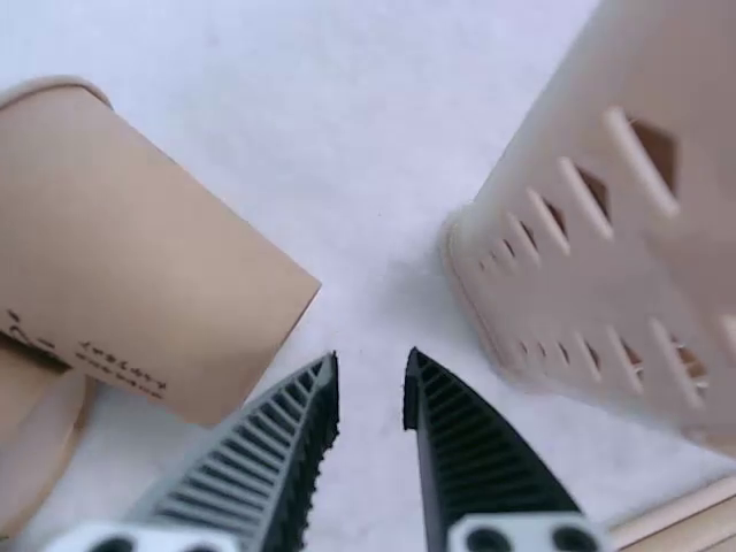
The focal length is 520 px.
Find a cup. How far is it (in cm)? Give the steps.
Location: (128, 254)
Edge pixels: (38, 347), (188, 173)
Apparent size = sqrt((188 - 38)^2 + (347 - 173)^2) = 230 px
Real size ≈ 5.7 cm
Depth = focal length * real size / apparent size = 520 * 5.7 / 230 = 12.9 cm
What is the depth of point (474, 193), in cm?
18.0
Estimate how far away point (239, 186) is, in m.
0.180
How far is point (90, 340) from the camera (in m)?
0.124
